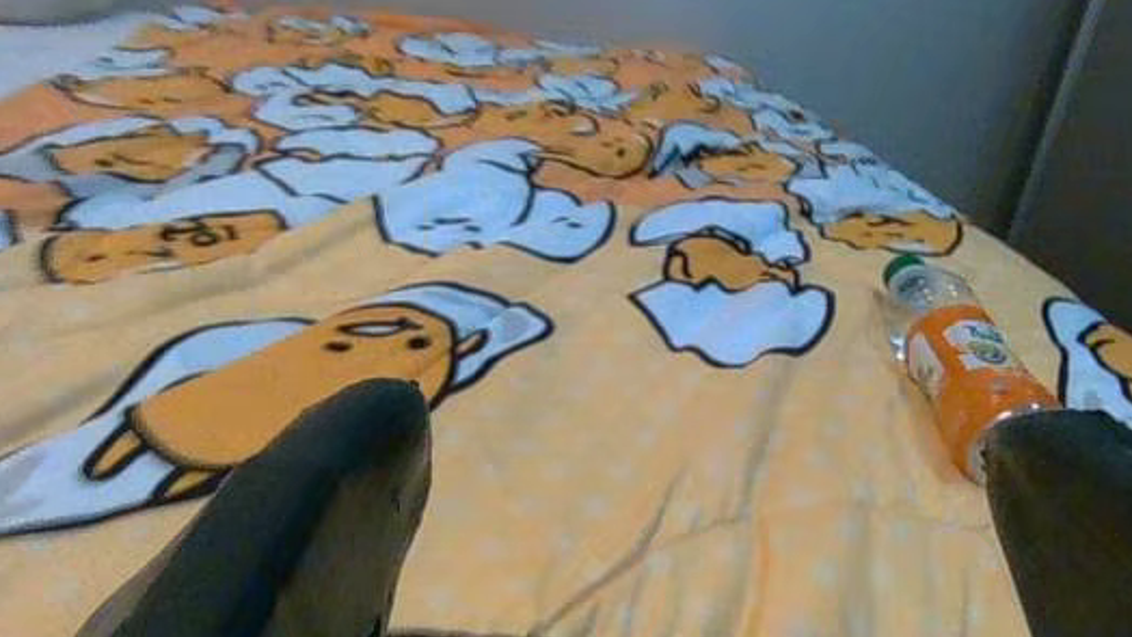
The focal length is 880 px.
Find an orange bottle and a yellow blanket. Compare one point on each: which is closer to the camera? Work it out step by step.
Orange bottle: at (964, 366), depth ≈ 43.4 cm
Yellow blanket: at (709, 635), depth ≈ 32.3 cm
Comparison: 32.3 < 43.4
Answer: yellow blanket
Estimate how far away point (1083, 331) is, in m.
0.571
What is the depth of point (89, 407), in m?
0.371
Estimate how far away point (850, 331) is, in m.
0.518
